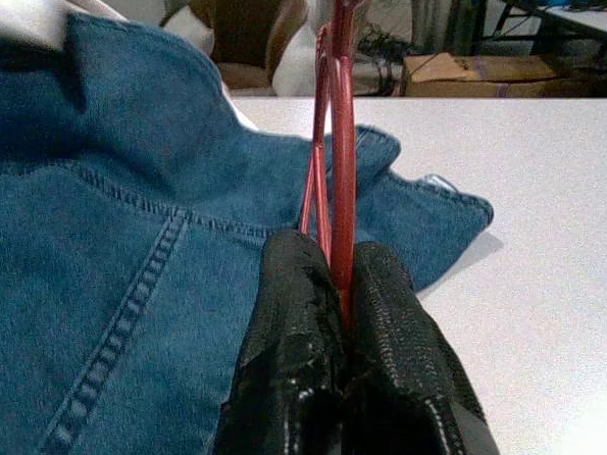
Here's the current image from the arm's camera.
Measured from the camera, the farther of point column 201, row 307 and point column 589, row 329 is point column 589, row 329.
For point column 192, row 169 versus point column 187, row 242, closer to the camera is point column 187, row 242.
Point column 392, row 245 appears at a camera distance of 248mm.
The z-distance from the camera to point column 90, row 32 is 222mm.
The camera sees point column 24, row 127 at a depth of 218mm.
